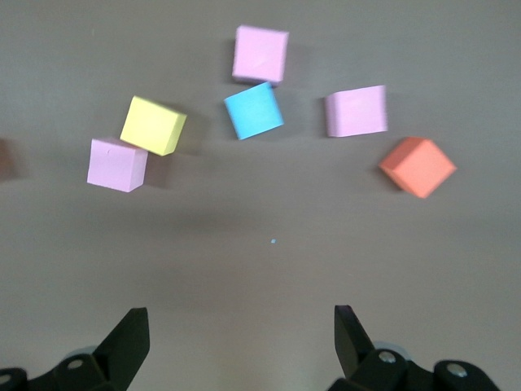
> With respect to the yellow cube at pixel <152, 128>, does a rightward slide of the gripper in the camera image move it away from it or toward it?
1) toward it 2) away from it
2)
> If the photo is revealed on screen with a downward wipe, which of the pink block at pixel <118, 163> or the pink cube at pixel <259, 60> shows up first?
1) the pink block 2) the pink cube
2)
